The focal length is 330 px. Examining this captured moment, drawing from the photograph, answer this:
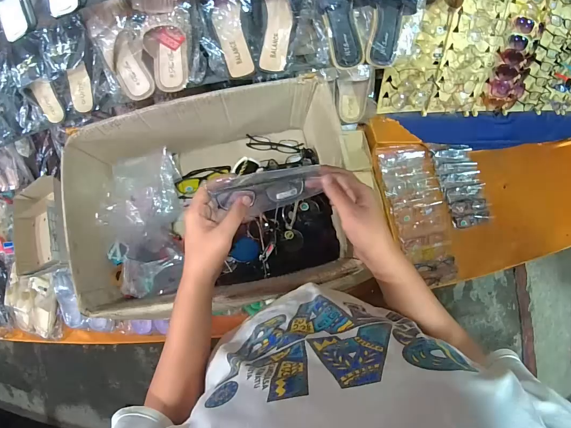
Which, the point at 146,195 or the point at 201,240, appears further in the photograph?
the point at 146,195

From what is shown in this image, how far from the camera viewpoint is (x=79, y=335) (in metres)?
0.78

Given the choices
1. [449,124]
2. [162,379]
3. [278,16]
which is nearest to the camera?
[162,379]

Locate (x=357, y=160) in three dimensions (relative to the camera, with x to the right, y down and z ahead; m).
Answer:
(0.182, -0.136, 0.814)

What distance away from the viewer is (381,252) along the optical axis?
1.349 feet

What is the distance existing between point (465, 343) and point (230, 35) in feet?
1.98

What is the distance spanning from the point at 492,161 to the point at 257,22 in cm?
82.1

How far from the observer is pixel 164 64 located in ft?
1.69

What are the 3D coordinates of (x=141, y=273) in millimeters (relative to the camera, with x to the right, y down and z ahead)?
(-285, 117, 601)

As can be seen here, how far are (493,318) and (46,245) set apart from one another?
197.4 centimetres

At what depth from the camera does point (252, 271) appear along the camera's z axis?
2.195 ft

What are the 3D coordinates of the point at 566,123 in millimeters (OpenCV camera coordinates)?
(1120, -361, 922)

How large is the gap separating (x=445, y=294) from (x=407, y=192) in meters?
0.88

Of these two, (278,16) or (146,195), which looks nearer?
(278,16)

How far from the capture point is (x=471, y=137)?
98.5cm

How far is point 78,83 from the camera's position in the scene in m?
0.50

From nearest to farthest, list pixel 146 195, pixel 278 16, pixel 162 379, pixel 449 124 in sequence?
pixel 162 379, pixel 278 16, pixel 146 195, pixel 449 124

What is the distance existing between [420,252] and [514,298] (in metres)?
1.19

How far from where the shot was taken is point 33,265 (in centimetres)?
69.7

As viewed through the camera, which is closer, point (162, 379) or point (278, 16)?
point (162, 379)

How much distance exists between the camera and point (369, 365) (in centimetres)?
23.7

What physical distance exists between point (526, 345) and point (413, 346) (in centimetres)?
176.0

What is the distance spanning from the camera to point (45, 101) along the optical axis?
0.50 metres
